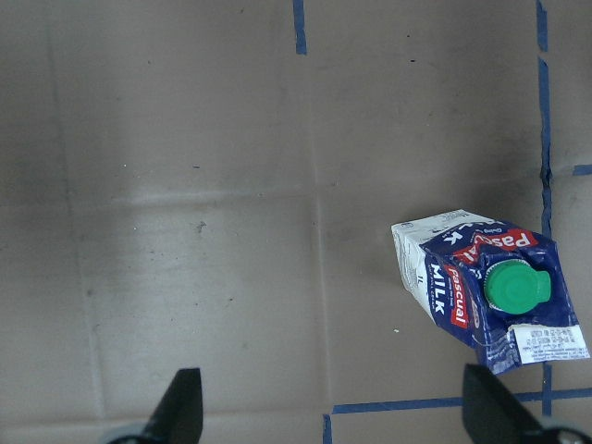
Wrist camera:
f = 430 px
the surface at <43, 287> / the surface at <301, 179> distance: 30 cm.
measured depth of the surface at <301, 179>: 44 cm.
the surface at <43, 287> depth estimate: 46 cm.
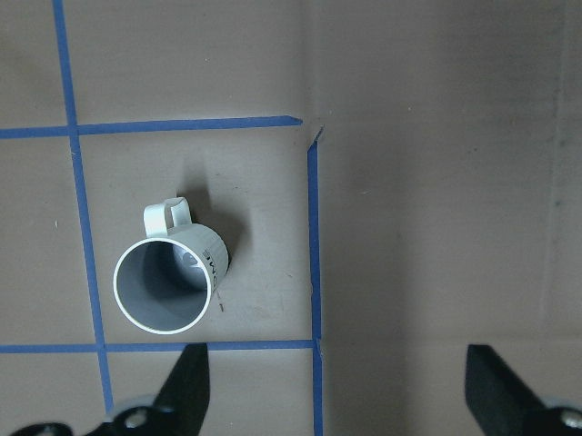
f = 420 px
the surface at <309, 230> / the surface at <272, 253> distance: 5 cm.
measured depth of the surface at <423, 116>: 41 cm.
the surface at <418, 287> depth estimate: 45 cm.
